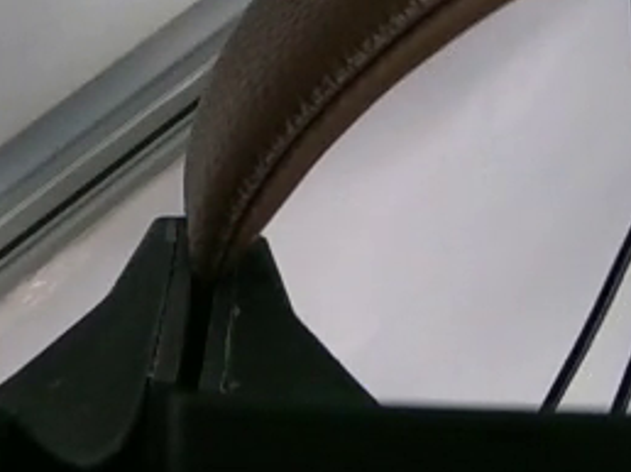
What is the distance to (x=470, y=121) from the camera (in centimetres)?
42.6

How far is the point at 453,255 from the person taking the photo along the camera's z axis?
0.461 m

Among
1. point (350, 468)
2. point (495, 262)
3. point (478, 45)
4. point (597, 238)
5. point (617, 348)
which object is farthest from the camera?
point (617, 348)

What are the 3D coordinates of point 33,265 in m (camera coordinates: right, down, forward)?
(-0.096, 0.010, 0.323)

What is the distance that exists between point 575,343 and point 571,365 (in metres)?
0.013

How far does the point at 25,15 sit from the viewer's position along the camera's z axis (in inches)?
11.26

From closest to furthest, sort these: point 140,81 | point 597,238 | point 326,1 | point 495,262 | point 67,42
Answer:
point 326,1
point 67,42
point 140,81
point 495,262
point 597,238

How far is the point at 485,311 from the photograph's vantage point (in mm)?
498

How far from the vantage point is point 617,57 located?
474 millimetres

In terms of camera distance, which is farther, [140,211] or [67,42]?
[140,211]

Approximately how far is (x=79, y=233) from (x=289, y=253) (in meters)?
0.096

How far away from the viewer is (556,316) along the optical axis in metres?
0.543

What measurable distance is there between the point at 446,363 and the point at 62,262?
23.3cm

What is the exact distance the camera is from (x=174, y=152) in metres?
0.336

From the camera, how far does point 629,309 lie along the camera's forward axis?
59.5 centimetres

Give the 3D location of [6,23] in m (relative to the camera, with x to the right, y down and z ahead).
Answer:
(-0.094, -0.065, 0.283)

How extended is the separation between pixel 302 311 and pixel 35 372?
1.064ft

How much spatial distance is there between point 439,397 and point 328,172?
0.561ft

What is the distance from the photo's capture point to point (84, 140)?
0.318 m

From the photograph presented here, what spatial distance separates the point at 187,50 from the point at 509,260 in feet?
0.753

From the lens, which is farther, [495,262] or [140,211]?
[495,262]

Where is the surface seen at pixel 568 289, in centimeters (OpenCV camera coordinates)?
(13.7, 2.8, 53.9)

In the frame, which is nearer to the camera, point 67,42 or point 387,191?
point 67,42
